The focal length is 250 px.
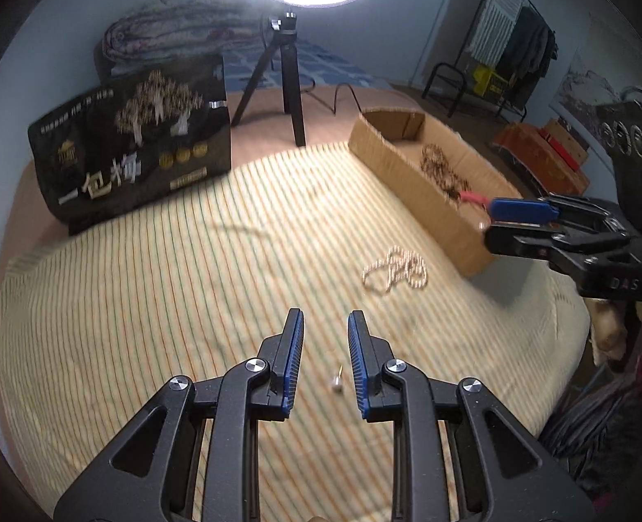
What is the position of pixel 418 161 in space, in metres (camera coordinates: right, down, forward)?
(0.157, -0.160, 0.364)

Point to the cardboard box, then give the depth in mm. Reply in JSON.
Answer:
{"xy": [426, 191], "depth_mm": 253}

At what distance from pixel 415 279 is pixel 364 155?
183mm

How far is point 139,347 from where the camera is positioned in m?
0.161

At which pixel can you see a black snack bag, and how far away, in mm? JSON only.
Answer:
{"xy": [134, 145], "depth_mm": 186}

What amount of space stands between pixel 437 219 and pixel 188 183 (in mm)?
287

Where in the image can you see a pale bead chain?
(395, 271)

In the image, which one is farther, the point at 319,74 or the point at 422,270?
the point at 319,74

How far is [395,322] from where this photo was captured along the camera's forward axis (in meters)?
0.219

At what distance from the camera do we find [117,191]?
0.198 meters

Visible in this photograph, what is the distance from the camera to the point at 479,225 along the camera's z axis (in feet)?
1.011

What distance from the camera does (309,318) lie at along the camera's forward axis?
20.7 centimetres

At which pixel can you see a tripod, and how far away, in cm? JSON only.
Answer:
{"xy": [289, 88], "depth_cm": 28.8}

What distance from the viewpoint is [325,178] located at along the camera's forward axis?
30.4 cm

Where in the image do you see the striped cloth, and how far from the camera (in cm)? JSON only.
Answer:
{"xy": [158, 281], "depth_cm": 19.6}

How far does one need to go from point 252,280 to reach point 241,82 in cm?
55.4

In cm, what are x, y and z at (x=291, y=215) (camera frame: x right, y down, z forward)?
(-3.1, -4.8, 26.2)

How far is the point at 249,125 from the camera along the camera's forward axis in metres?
0.359

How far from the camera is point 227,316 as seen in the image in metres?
0.195

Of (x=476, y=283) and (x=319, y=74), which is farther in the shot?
(x=319, y=74)

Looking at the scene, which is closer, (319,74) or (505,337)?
(505,337)

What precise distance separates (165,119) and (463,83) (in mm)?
1921
